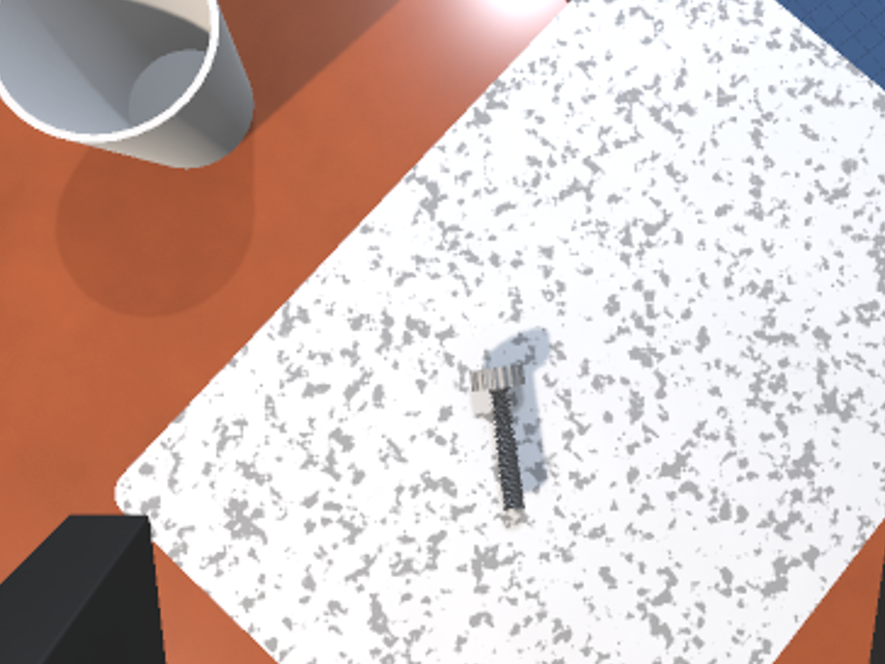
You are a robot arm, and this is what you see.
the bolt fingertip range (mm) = 281
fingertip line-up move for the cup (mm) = 184 left, 45 up
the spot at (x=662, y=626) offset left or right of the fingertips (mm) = 61 right
